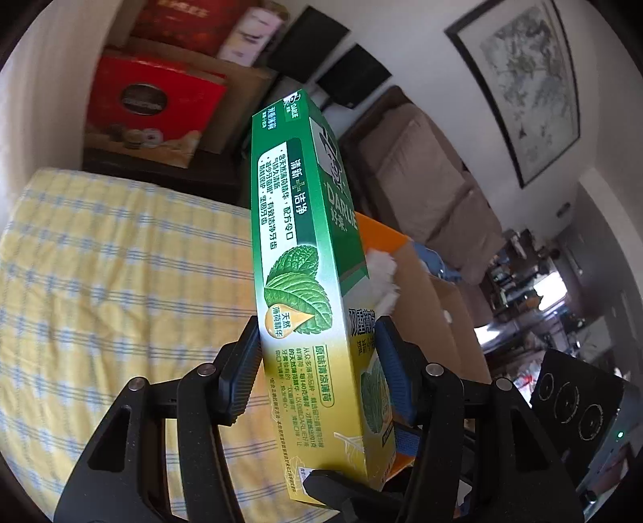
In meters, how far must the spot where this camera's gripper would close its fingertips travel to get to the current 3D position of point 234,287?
0.160

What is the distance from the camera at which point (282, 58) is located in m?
0.506

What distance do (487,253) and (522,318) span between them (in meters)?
1.186

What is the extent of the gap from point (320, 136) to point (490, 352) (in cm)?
283.3

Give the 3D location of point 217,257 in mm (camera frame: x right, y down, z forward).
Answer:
(-115, -3, 266)

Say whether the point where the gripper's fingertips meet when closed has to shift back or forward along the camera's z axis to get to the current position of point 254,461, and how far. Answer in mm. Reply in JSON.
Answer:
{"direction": "forward", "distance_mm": 34}

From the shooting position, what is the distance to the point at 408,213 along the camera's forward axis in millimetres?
1008

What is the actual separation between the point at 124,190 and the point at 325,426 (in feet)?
0.993

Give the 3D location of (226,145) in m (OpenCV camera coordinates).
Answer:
(-0.262, -0.322, 0.615)

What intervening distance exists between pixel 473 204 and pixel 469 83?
2.416 ft

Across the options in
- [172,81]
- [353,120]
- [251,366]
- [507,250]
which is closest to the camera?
[251,366]

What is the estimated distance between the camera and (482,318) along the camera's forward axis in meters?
1.557

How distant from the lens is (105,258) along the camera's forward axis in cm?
17.3

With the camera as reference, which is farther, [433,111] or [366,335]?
[433,111]

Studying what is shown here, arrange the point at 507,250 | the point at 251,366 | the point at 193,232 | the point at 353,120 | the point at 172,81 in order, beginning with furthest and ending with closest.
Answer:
the point at 507,250
the point at 353,120
the point at 172,81
the point at 193,232
the point at 251,366

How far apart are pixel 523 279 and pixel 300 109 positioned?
3.090m

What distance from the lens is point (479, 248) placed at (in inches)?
62.20

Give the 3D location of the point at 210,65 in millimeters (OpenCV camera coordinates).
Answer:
(-238, -426, 381)

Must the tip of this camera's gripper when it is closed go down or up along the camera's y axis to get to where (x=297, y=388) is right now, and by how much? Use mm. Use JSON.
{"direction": "down", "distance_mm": 20}

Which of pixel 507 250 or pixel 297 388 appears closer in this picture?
pixel 297 388

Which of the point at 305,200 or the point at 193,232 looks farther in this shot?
the point at 193,232

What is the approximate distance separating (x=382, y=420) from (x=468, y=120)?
150.3 centimetres

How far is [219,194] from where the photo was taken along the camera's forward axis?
60.1cm

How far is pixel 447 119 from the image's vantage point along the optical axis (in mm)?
1034

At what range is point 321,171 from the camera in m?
0.112

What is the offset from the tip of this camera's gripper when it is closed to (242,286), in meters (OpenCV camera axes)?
(-0.085, -0.005, 0.138)

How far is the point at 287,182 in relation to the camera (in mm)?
115
